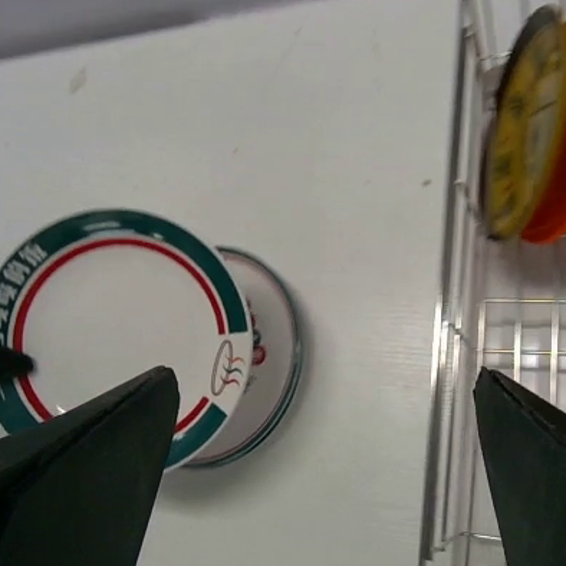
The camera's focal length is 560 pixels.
Question: Relative to the yellow patterned round plate seen at (532, 99), is the gripper on the left side?
Options: Yes | No
Answer: Yes

Question: gripper right or left of the white plate seen at (265, 405)?
Options: left | right
Answer: right

Question: The white plate seen at (265, 405) doesn't move. Which direction in the frame, up or down, does the yellow patterned round plate seen at (532, 99) have to travel to reach it?
Options: up | down
Answer: down

